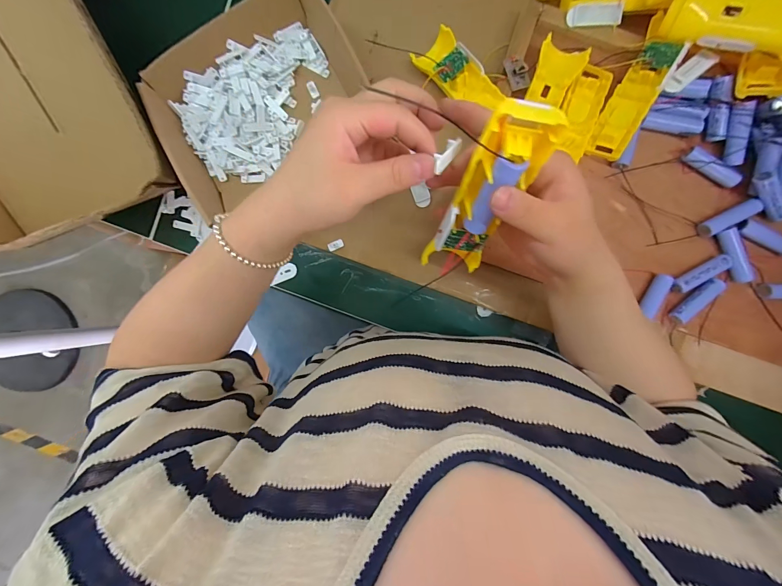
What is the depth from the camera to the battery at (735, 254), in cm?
39.3
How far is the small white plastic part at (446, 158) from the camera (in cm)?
21.1
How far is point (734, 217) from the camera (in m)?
0.380
